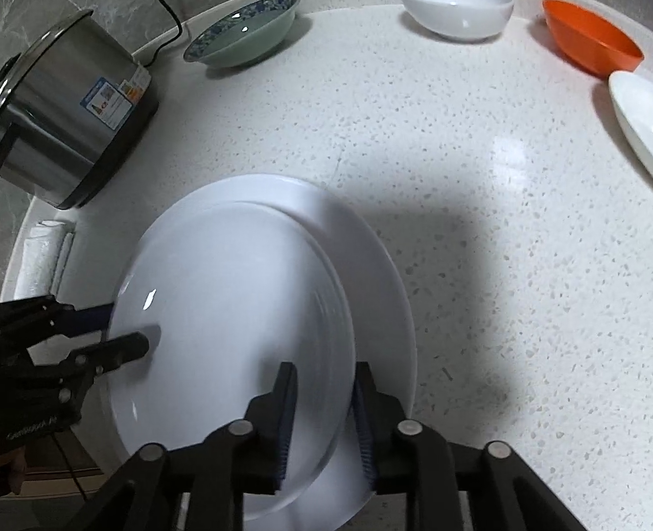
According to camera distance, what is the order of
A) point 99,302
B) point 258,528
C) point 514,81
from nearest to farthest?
point 258,528
point 514,81
point 99,302

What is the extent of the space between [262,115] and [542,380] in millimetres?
269

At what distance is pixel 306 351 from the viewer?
0.436 feet

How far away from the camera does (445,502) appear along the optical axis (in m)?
0.046

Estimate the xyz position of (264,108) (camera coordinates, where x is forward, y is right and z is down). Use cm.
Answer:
(23.0, -5.3, -13.7)

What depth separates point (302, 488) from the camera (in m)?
0.108

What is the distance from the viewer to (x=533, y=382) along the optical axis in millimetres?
108

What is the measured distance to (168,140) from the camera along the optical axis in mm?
274

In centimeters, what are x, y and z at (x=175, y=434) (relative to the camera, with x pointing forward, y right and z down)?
(13.4, -8.7, 9.5)

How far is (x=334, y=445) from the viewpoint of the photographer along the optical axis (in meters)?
0.111

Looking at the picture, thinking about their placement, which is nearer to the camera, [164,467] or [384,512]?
[164,467]

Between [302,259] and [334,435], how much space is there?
8.1cm

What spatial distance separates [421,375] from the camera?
0.421 feet

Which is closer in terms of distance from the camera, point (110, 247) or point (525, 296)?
point (525, 296)

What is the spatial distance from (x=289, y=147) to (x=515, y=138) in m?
0.156

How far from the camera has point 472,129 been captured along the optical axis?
162 millimetres

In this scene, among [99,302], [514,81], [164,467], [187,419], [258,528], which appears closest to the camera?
[164,467]

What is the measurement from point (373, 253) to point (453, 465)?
4.07 inches

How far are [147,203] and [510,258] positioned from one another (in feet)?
0.976

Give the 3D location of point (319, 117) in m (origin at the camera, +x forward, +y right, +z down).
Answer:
(0.204, -0.005, -0.111)

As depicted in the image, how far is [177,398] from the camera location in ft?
0.468

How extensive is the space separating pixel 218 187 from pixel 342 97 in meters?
0.118

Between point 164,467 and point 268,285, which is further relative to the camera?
point 268,285
